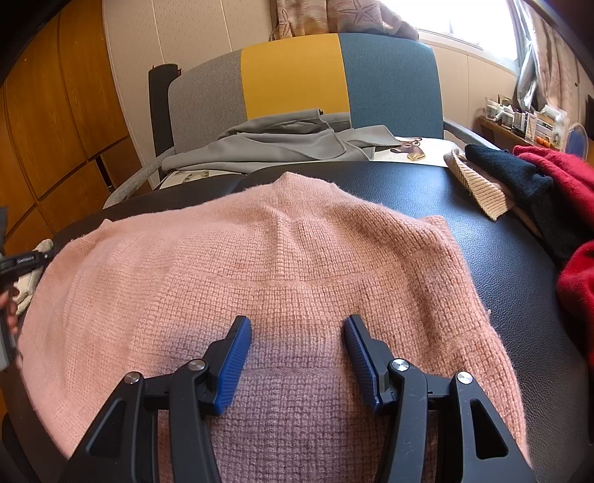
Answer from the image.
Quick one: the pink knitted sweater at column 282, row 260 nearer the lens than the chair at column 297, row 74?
Yes
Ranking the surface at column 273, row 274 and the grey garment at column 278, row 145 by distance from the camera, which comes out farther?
grey garment at column 278, row 145
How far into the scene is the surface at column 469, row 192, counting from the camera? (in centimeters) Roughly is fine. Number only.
23
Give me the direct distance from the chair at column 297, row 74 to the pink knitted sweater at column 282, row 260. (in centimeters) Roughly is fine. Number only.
81
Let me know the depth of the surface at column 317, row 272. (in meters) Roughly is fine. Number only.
0.14
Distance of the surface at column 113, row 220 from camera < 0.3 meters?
No
